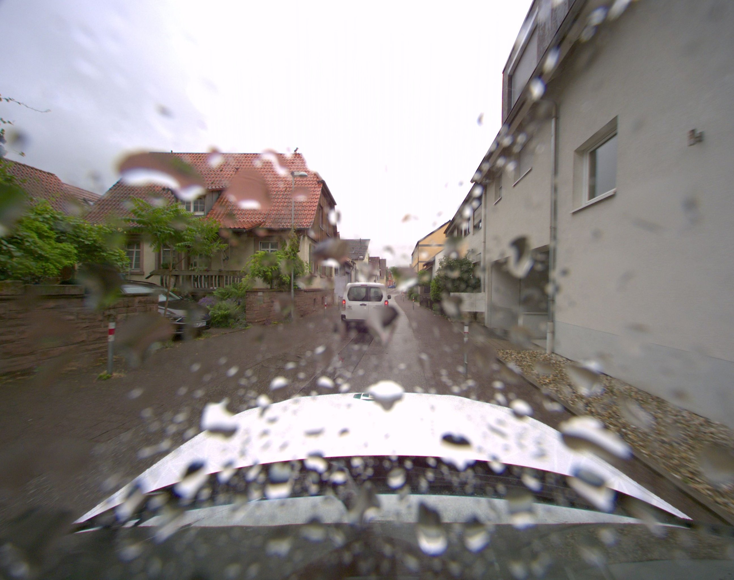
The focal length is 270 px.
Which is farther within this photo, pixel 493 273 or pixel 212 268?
pixel 212 268

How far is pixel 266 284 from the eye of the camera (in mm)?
10862

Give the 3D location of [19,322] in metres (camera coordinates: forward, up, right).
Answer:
(4.31, -0.53, -5.53)

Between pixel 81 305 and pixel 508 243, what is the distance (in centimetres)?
1123

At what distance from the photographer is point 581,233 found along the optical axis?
18.0ft

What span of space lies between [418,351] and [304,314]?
7.91 m

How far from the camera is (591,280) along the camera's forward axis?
16.9 feet

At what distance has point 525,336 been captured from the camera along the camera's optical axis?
8.20m

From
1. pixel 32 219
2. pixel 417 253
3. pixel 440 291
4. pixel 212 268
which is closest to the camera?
pixel 32 219

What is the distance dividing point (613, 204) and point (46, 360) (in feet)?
32.6

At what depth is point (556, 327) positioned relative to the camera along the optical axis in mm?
6360

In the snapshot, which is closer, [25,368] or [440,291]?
[25,368]

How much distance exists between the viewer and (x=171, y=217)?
638cm

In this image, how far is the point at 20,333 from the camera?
4.36 m

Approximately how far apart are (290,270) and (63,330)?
6848 mm

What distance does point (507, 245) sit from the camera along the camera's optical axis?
9.58 metres

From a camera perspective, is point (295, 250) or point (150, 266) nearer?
point (295, 250)

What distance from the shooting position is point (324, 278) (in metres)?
18.3

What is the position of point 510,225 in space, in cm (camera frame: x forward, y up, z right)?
(938, 212, 472)

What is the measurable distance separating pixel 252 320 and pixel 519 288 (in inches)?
431

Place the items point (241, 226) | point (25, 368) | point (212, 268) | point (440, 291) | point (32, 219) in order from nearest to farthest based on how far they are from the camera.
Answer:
point (25, 368) → point (32, 219) → point (241, 226) → point (212, 268) → point (440, 291)

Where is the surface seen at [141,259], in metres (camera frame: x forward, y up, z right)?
(13.45, 1.39, -11.30)

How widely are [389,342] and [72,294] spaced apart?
6846mm
